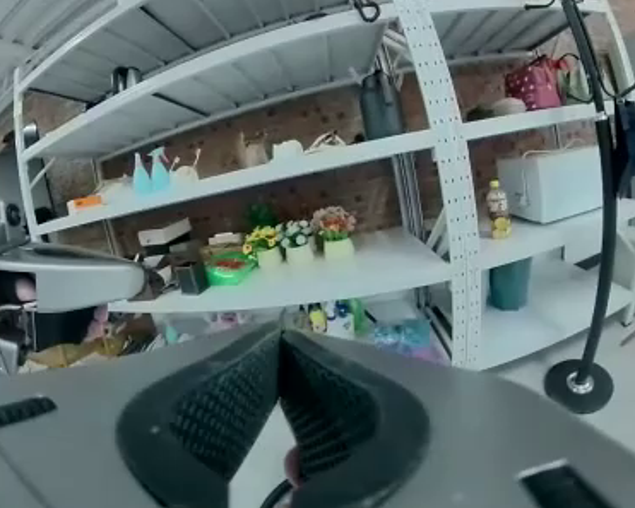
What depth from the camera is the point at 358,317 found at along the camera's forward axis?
1280 mm

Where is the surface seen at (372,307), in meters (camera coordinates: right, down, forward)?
(0.304, 0.298, 1.458)

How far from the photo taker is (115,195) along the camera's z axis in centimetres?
109.2

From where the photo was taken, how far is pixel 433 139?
2.245 feet

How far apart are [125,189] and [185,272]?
0.691 metres

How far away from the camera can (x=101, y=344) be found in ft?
3.263

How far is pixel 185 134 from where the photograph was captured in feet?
4.342

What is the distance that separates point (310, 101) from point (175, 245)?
1.069m

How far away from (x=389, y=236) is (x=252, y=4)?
4.298 feet

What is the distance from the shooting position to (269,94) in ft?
3.773

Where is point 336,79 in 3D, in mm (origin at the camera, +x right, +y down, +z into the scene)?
(113, -866, 1112)

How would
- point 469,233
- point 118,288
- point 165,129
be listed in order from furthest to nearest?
point 165,129, point 469,233, point 118,288

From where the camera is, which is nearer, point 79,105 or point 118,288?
point 118,288

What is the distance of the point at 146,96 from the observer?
2.370ft

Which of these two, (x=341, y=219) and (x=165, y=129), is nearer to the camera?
(x=341, y=219)

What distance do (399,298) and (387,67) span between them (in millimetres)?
1242

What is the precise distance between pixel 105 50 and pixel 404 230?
5.899 ft

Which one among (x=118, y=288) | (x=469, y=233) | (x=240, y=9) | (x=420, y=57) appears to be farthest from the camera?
(x=240, y=9)

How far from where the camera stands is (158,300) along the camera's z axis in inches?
37.13

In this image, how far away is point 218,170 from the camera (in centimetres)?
139.2

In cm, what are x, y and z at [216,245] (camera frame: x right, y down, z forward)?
(-54.0, -3.5, 132.9)

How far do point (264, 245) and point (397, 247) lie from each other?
0.563 meters
